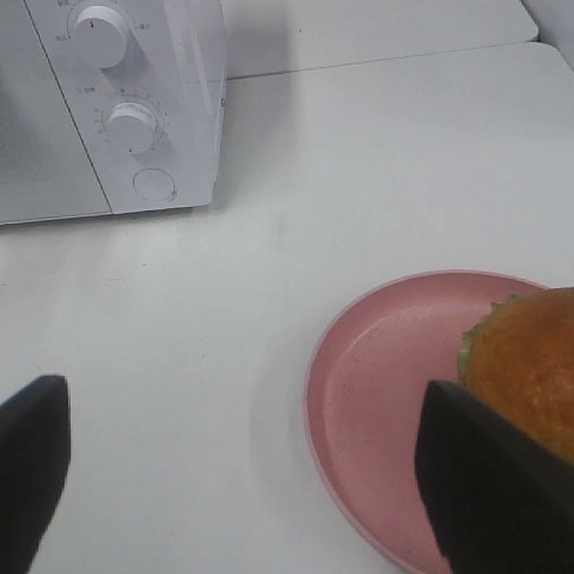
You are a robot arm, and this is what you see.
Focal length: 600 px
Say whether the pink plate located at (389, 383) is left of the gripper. No
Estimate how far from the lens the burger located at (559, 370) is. ~25.2 centimetres
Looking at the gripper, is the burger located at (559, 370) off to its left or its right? Right
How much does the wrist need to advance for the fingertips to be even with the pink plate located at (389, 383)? ~23.2 centimetres
